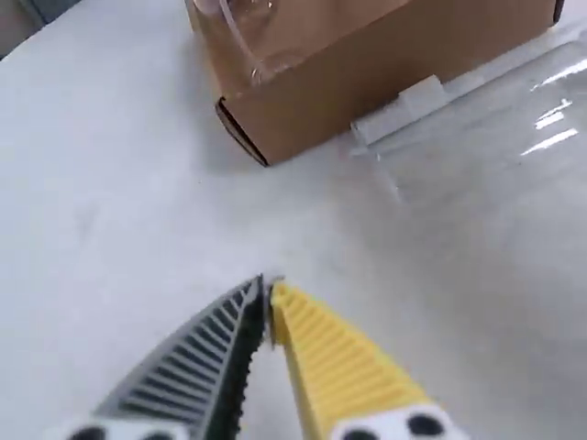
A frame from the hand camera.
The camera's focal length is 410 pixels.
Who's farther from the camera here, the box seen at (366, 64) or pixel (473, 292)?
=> The box seen at (366, 64)
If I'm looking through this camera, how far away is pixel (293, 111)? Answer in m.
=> 0.226 m
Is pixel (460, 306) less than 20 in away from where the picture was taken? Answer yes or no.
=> Yes
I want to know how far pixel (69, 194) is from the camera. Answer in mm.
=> 325 mm
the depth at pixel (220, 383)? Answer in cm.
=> 9.1 cm
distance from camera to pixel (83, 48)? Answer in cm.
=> 42.8 cm
